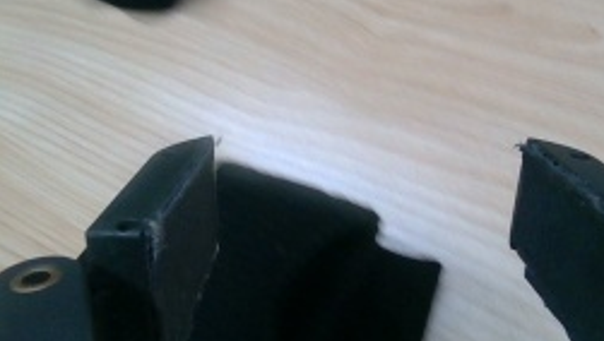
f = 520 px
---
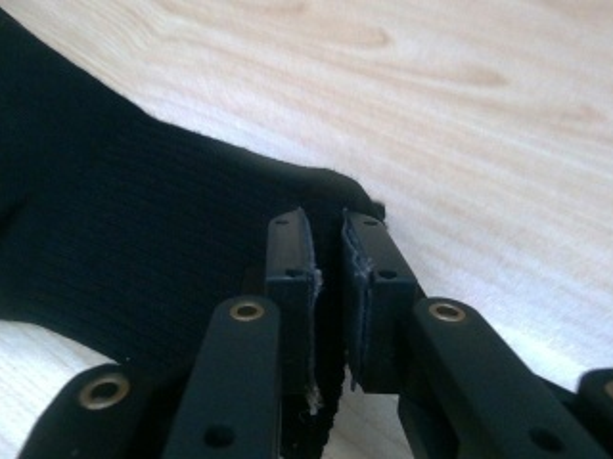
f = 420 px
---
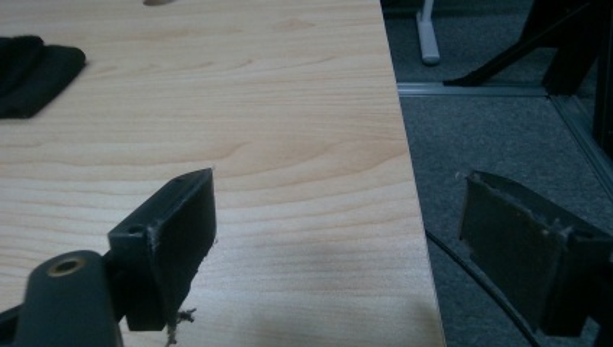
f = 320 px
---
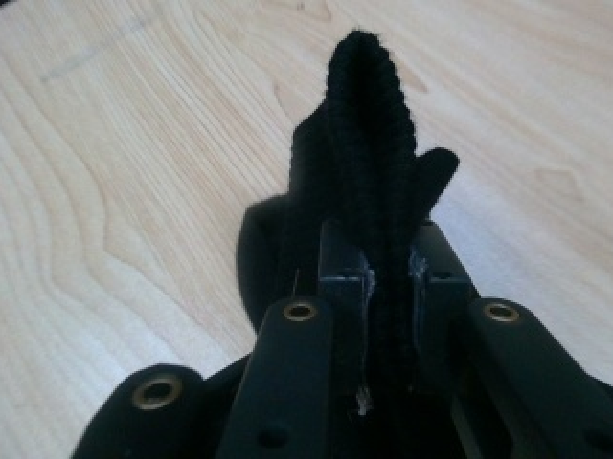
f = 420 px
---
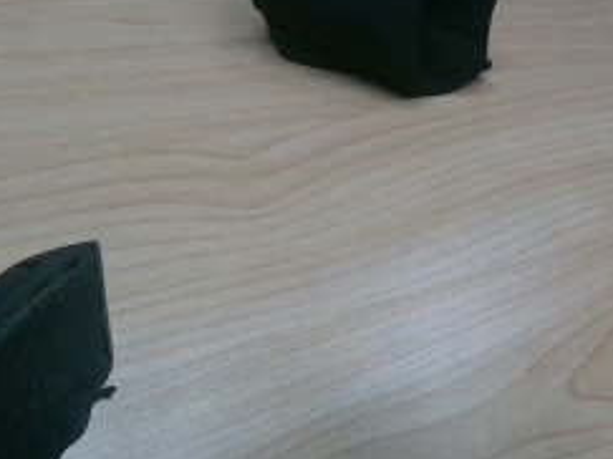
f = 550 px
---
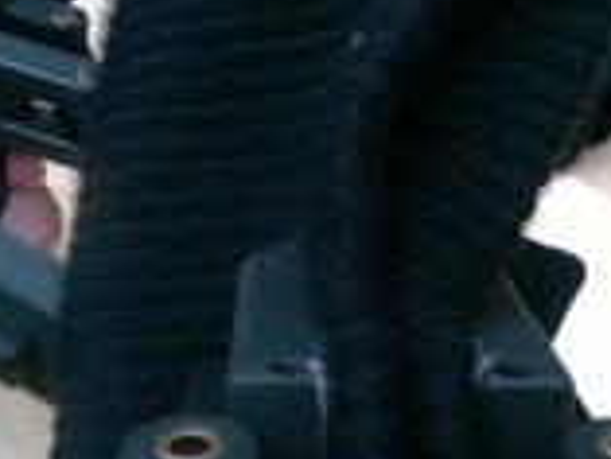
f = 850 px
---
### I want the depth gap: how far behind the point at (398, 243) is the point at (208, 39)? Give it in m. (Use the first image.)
0.076

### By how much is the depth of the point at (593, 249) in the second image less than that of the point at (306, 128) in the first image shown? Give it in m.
0.083

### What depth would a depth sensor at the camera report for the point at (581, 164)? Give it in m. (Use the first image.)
0.087

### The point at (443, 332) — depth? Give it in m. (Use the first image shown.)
0.169

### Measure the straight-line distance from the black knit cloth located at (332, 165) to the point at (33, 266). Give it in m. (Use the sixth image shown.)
0.070

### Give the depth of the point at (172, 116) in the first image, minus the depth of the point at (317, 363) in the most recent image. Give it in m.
0.159

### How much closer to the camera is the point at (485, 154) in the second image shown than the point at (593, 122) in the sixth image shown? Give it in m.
0.168

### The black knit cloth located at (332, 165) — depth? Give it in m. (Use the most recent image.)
0.080

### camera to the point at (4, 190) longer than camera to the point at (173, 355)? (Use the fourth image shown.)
Yes.

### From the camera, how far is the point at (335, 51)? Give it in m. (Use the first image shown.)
0.249

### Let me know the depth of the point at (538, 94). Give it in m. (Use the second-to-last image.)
0.257

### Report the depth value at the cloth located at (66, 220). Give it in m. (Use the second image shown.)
0.125

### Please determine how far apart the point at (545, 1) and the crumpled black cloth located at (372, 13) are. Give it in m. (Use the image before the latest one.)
0.177

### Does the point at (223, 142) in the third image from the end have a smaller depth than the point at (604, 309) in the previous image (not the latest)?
No.

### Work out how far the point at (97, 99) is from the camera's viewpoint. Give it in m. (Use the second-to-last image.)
0.214

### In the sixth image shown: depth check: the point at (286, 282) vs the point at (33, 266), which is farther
point at (33, 266)

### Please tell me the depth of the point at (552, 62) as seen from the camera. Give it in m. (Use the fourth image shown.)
0.196

